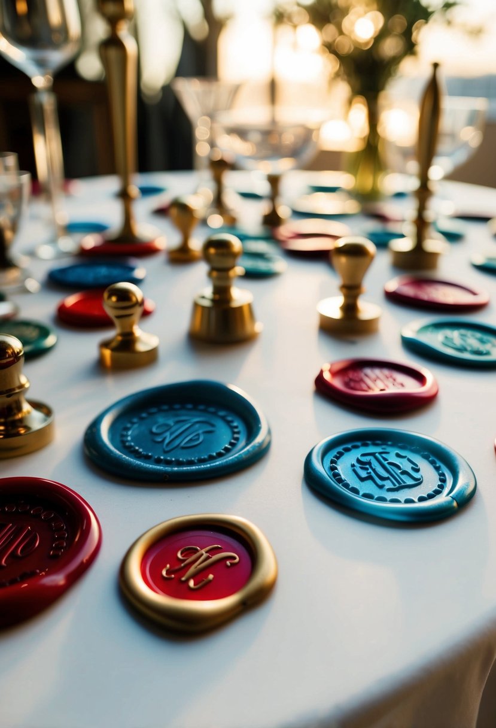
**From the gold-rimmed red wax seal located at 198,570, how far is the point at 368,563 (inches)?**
That's roughly 1.1 inches.

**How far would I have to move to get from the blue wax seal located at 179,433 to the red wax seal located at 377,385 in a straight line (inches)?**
The distance is about 1.8 inches.

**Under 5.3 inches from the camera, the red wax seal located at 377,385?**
no

